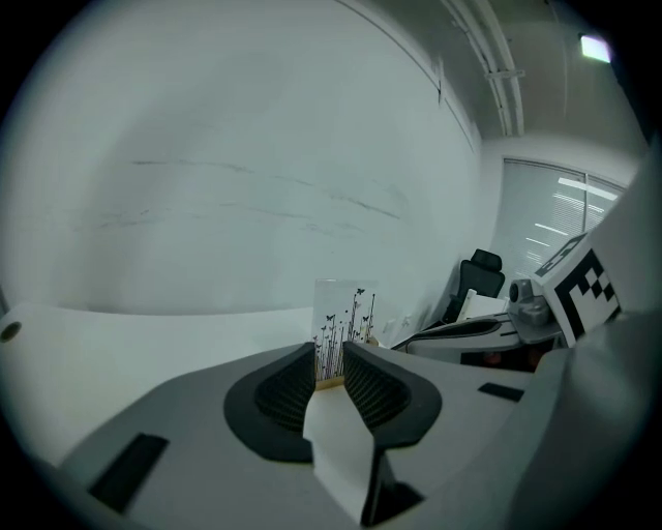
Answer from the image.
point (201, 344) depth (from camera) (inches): 7.3
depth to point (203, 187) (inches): 12.5
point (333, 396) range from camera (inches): 6.7
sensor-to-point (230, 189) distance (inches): 14.0
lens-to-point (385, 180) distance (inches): 24.2
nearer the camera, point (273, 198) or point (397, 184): point (273, 198)
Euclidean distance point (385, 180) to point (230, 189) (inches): 23.5
